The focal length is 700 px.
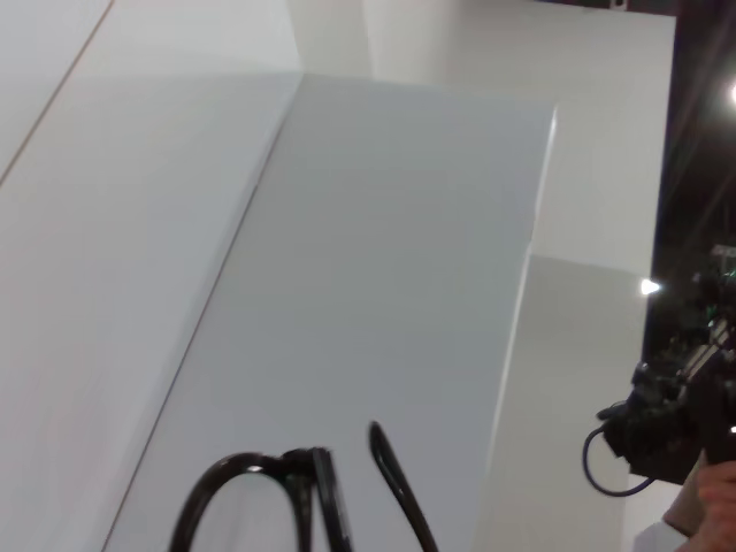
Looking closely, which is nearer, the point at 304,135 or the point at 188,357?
the point at 188,357

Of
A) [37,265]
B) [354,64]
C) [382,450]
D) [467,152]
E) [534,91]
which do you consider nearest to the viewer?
[37,265]

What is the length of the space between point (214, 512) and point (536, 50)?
2056 mm

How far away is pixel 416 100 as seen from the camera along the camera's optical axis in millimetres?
1077

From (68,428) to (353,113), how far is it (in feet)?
2.046

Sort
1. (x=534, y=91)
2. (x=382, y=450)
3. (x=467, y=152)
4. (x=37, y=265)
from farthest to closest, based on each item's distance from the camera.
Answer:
1. (x=534, y=91)
2. (x=467, y=152)
3. (x=382, y=450)
4. (x=37, y=265)

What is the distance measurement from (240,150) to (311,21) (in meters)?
0.330

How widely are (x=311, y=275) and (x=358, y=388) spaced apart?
0.177 m

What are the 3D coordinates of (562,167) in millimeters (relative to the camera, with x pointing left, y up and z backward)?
(-626, 348, -2175)

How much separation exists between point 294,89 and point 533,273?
113.3 cm

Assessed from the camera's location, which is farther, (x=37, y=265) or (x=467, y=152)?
(x=467, y=152)

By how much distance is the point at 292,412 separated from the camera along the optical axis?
840 mm

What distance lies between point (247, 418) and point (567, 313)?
4.359 feet

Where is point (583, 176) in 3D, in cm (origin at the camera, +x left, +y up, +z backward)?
(-68.1, 31.5, -215.0)

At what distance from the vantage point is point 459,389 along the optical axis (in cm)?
82.8

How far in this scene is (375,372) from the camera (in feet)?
2.800

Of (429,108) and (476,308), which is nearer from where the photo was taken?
(476,308)

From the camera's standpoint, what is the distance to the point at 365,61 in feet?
4.908

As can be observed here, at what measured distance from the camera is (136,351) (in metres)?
0.788

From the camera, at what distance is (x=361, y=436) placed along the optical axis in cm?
81.4

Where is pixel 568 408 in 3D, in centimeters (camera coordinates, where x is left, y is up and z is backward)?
(-54.4, -33.8, -184.2)

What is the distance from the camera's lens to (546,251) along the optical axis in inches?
81.09

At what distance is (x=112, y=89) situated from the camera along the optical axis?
0.689 m
